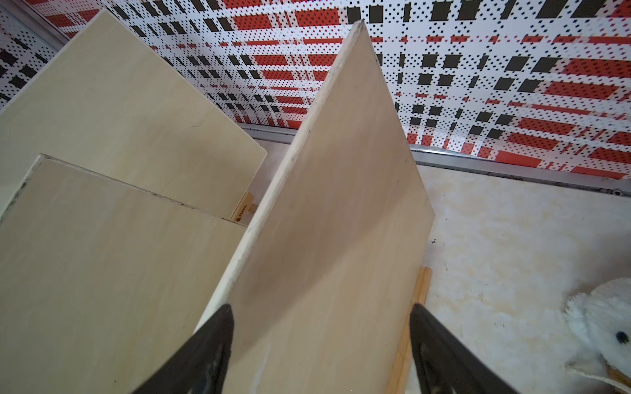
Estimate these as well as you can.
Straight-line distance, gripper fingertips to the pale plywood board seen at x=316, y=285?
(1) 5.6 cm (2) 9.4 cm (3) 2.0 cm (4) 3.3 cm
1

Left or right of the gripper: the pale wooden board seen at x=108, y=111?
(1) right (2) left
2

Advance the TCP 41 cm along its approach direction: would it remain short of the pale wooden board seen at x=108, y=111?
(1) Yes (2) No
2

